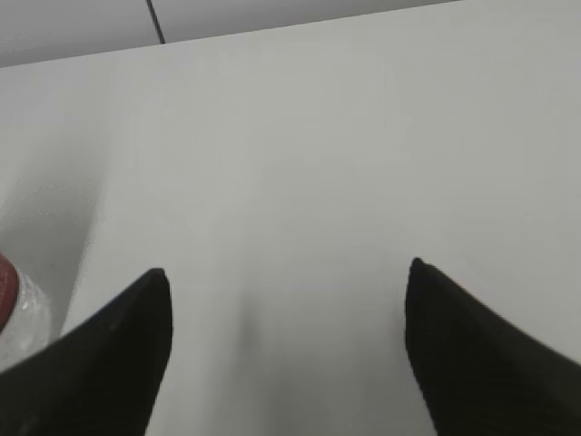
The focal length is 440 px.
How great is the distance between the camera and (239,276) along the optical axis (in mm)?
228

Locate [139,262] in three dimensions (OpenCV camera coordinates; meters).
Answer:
(-0.083, 0.033, 0.241)

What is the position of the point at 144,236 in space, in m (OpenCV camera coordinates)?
(-0.083, 0.020, 0.252)

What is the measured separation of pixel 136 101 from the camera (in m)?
0.337

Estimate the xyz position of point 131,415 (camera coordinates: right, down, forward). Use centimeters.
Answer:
(-3.4, 4.5, 9.4)

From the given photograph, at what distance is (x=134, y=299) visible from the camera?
3.88 inches

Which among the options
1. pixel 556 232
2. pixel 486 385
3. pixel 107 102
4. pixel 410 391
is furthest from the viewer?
pixel 107 102

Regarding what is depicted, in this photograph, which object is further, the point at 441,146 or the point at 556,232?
the point at 441,146

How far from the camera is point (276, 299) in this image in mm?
218

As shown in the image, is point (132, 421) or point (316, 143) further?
point (316, 143)

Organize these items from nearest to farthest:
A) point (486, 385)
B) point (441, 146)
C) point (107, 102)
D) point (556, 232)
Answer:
1. point (486, 385)
2. point (556, 232)
3. point (441, 146)
4. point (107, 102)

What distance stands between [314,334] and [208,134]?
15.9 cm

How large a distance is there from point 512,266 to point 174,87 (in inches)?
10.32

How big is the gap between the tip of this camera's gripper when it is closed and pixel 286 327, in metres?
0.093

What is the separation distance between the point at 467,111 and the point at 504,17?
124mm

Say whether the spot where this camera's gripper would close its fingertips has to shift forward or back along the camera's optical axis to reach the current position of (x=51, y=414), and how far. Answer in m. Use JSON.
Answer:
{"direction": "back", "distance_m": 0.059}

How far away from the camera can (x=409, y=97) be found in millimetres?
307

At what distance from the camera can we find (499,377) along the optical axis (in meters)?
0.074

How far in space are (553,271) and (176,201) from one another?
20.3cm

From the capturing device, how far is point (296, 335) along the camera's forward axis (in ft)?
0.673

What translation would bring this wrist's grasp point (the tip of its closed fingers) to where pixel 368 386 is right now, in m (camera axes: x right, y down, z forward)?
(0.033, 0.052, 0.067)

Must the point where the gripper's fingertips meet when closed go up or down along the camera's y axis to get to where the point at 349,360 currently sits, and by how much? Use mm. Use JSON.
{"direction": "down", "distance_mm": 44}

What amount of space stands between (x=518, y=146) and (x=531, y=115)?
0.031 metres

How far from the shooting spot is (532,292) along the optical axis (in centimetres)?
20.8

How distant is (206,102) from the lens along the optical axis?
0.327 meters

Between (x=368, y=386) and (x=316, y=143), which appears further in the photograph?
(x=316, y=143)

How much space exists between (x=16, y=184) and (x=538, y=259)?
0.307 m
